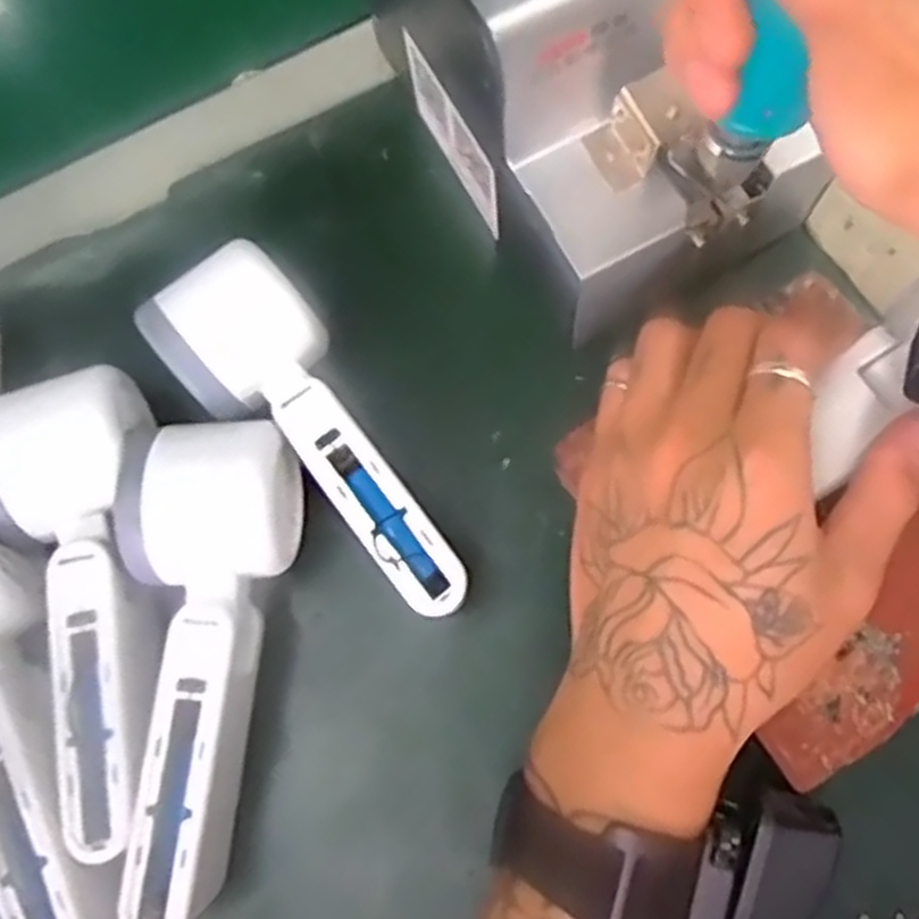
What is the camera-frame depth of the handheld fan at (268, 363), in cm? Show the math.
Opposite edges: (186, 271), (463, 605)
Actual size parallel to the image plane ≈ 16.8 cm
Size in the image = sqrt((463 - 186)^2 + (605 - 271)^2) = 434 px
Focal length ≈ 880 px
Distance = focal length * actual size / size in the image = 880 * 16.8 / 434 = 34.1 cm
